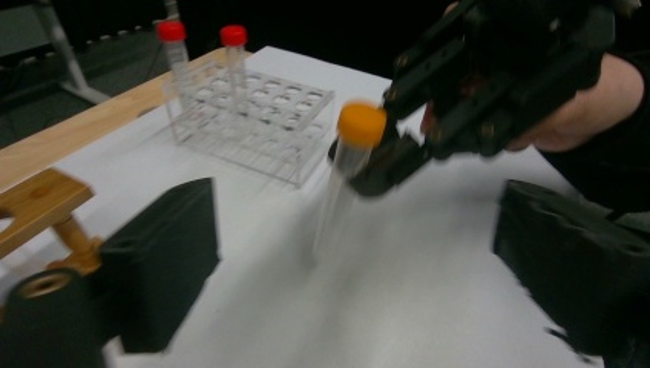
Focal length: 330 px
[request] Range to the tube at column 361, row 128?
A: 0.069 metres
B: 0.033 metres
C: 0.143 metres
D: 0.016 metres
[reply] C: 0.143 metres
[request] Compute the norm of the vector from the tube at column 361, row 128 to point column 55, row 72.
A: 1.084 metres
B: 2.154 metres
[reply] B: 2.154 metres
[request] At what distance from the camera does point column 55, row 72 appear?
A: 1.691 metres
B: 4.958 metres
C: 2.895 metres
[reply] A: 1.691 metres
[request] Guess how far point column 448, row 312 is from the lens.
A: 0.479 metres
B: 0.069 metres
C: 0.251 metres
D: 0.131 metres
[reply] C: 0.251 metres
[request] How far does point column 563, row 25 lie from the point of view of this shot?
A: 0.257 metres
B: 0.462 metres
C: 0.079 metres
D: 0.143 metres
[reply] D: 0.143 metres
[request] Under 0.27 metres from the camera, point column 55, row 160?
A: Yes
B: No
[reply] B: No
[request] How far into the scene is point column 138, row 40, counting from the camera?
A: 2.081 metres
B: 2.923 metres
[reply] A: 2.081 metres
[request] How far is point column 456, row 82 from me, looking through this camera?
A: 0.094 metres
B: 0.186 metres
[reply] B: 0.186 metres
